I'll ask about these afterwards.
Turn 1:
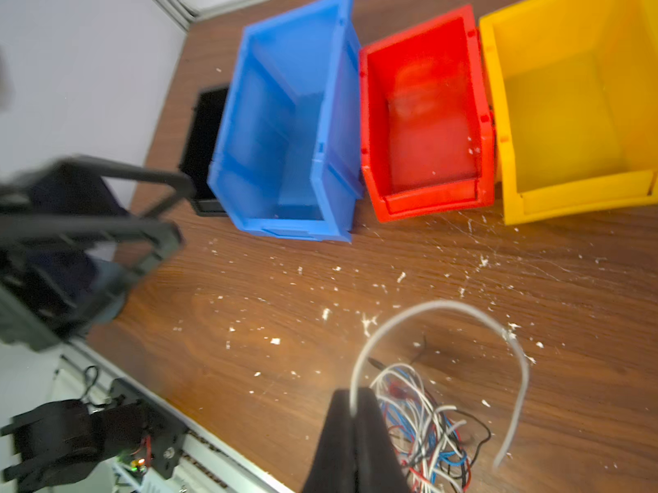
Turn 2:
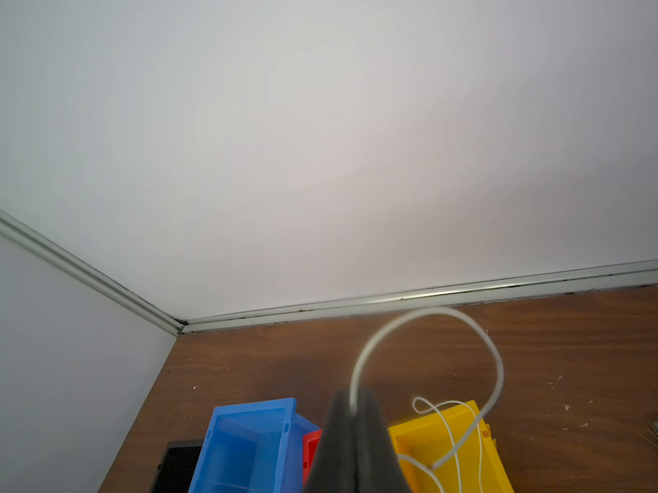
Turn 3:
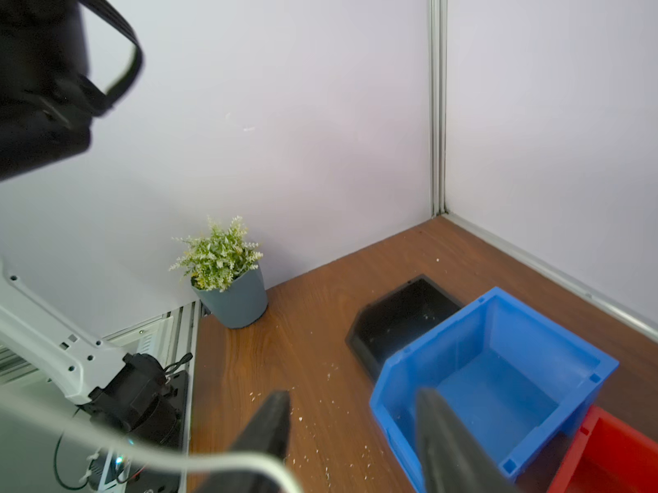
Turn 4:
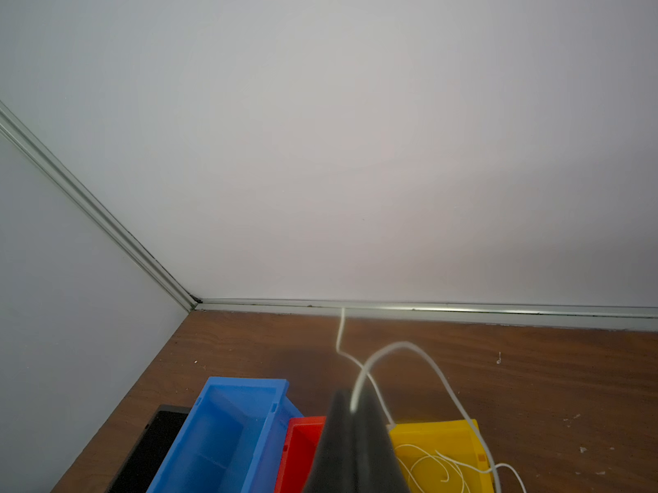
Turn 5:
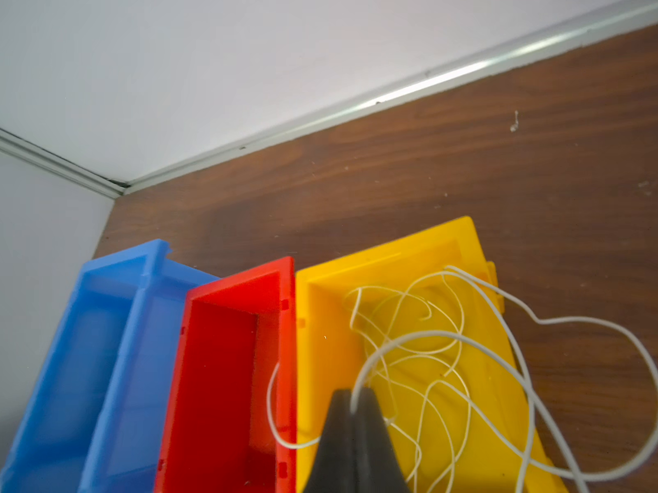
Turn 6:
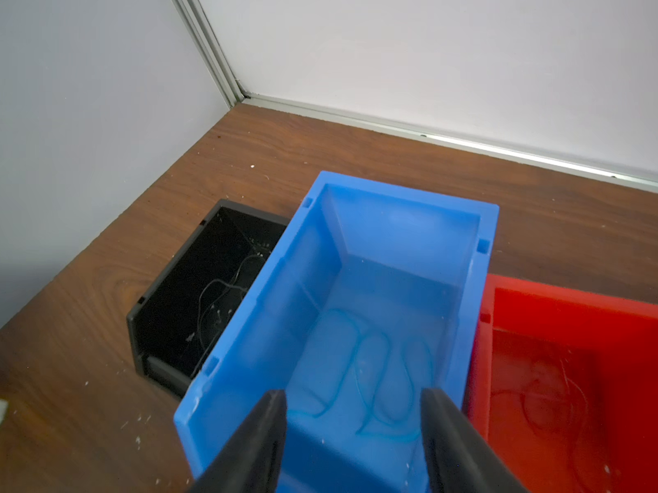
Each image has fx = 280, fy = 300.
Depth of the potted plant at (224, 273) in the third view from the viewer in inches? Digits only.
21.9

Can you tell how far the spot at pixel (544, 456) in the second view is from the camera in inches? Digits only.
13.2

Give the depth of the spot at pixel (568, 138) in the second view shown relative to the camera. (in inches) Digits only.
11.5

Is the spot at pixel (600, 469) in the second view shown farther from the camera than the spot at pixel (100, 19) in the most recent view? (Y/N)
N

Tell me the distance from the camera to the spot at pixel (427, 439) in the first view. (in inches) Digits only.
10.6

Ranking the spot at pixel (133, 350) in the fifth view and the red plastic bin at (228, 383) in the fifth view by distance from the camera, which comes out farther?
red plastic bin at (228, 383) in the fifth view

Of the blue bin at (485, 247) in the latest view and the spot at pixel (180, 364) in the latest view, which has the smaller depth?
blue bin at (485, 247) in the latest view

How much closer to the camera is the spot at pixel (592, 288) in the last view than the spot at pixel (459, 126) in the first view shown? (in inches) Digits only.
2.6

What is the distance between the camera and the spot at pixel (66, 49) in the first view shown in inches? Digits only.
20.9

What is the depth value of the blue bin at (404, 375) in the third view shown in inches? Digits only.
14.4

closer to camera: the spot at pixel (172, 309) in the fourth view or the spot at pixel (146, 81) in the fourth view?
spot at pixel (146, 81) in the fourth view

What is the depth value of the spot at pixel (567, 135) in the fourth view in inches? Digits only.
11.0

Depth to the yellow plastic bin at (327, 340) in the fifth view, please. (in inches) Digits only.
7.5

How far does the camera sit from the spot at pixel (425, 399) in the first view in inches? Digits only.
11.0

